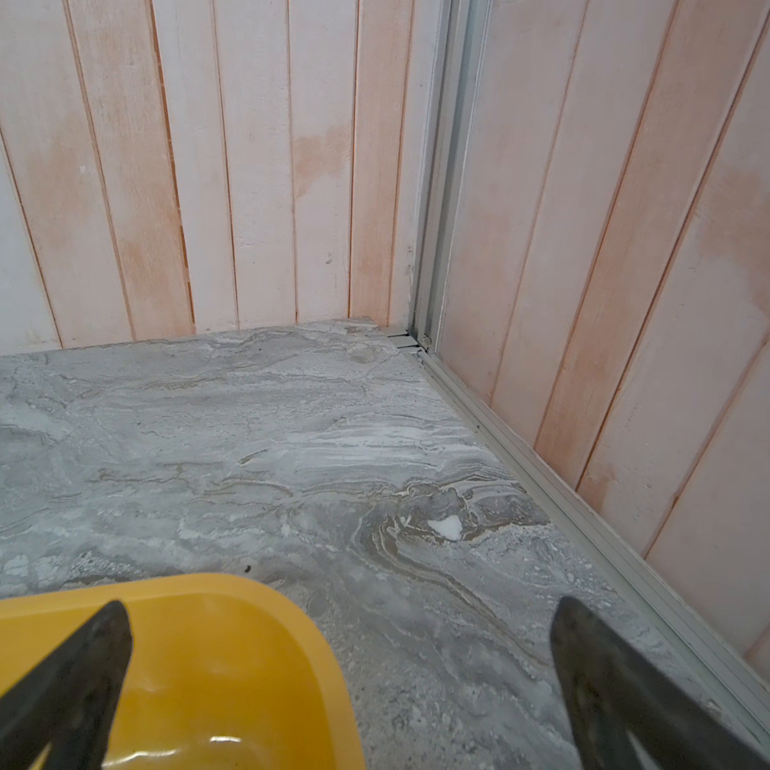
[request] how far in front of the tool tip is the yellow tray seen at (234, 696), along the approach
[reply] 35 millimetres
[request] Give the horizontal offset in the image from the fingertips to the yellow tray.
[reply] left by 43 millimetres
[request] which way in the cam pic up or down so the jaws face the yellow tray
[reply] down
